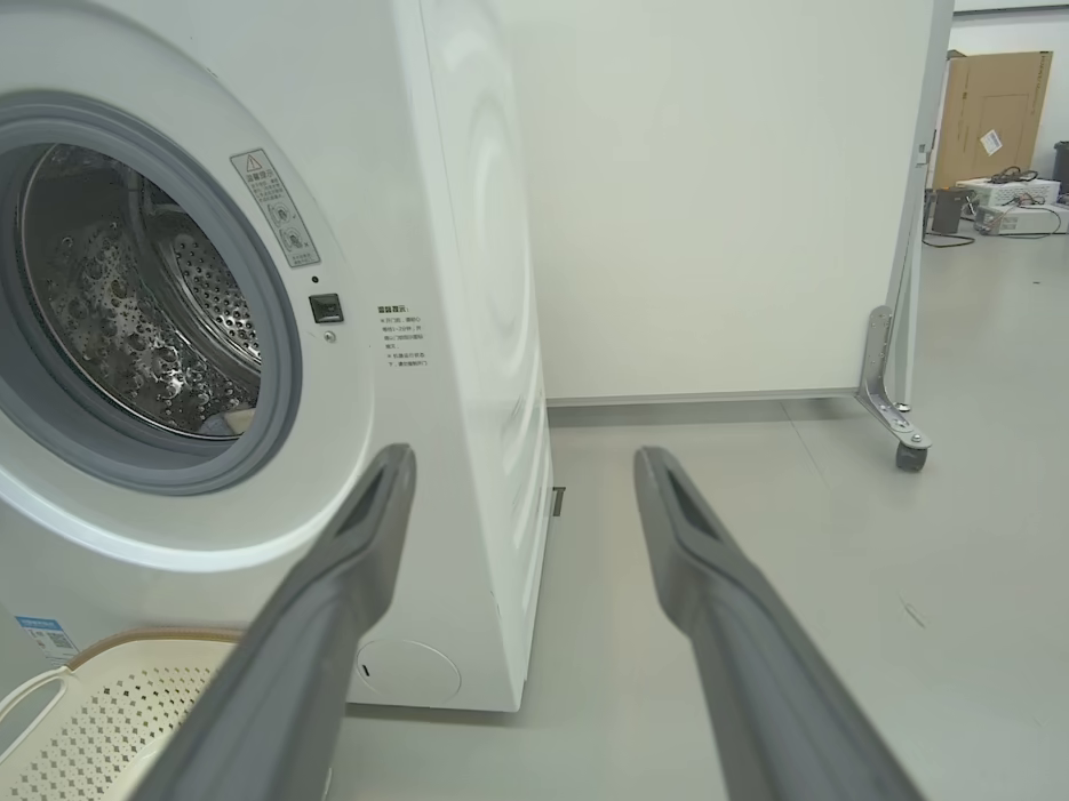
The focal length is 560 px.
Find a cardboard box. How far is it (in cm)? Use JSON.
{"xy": [988, 113], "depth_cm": 215.8}
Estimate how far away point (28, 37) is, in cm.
33.7
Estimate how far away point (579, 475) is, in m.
1.000
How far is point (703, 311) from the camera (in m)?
0.983
